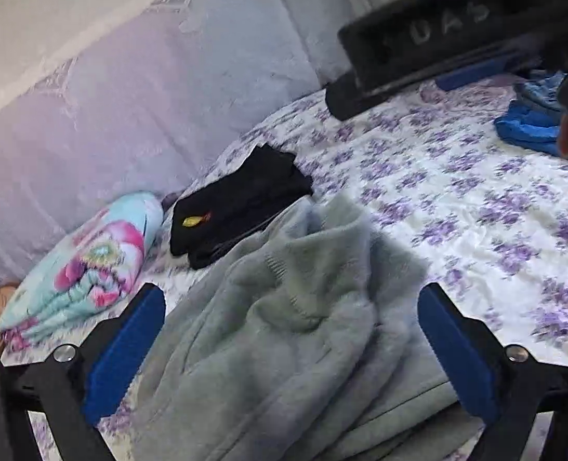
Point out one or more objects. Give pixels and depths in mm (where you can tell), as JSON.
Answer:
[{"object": "floral bedsheet", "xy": [477, 221], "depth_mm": 300}, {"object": "crumpled grey pants", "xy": [295, 325]}]

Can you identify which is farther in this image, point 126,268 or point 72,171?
point 72,171

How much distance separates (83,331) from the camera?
1.544 feet

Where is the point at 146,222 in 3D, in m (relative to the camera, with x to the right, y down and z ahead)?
(-0.339, -0.015, 0.740)

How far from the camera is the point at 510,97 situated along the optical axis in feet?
1.805

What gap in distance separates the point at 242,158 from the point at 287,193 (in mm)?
299

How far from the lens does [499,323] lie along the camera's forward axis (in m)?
0.184

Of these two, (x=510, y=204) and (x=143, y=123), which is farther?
(x=143, y=123)

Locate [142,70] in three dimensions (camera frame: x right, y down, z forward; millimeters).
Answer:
(-413, -450, 772)

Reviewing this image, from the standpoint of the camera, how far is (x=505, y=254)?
238 millimetres

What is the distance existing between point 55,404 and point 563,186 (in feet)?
1.375

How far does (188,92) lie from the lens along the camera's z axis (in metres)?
0.812

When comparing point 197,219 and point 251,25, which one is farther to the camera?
point 251,25

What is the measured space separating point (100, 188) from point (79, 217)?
0.127 metres

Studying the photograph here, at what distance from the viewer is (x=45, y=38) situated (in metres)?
0.656

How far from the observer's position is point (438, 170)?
458 mm

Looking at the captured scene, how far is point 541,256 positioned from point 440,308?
0.204 metres

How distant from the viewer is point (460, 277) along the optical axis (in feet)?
0.807
